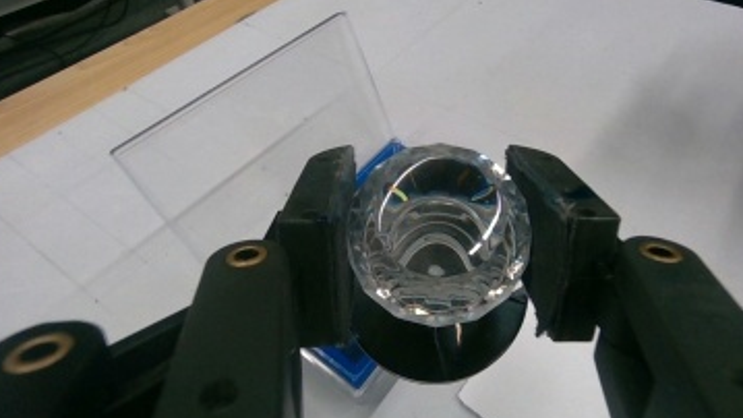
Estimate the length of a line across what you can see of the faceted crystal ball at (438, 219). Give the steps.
True size ≈ 3.8 cm
Endpoints: (438, 145), (438, 325)
Size in the image = 325 - 145 = 180 px
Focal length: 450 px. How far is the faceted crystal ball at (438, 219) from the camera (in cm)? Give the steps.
Depth = focal length * true size / size in the image = 450 * 3.8 / 180 = 9.5 cm
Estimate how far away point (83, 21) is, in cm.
161.6
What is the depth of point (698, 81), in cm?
35.5
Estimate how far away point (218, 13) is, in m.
0.45
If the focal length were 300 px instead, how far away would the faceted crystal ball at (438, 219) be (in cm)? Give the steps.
Depth = focal length * true size / size in the image = 300 * 3.8 / 180 = 6.3 cm
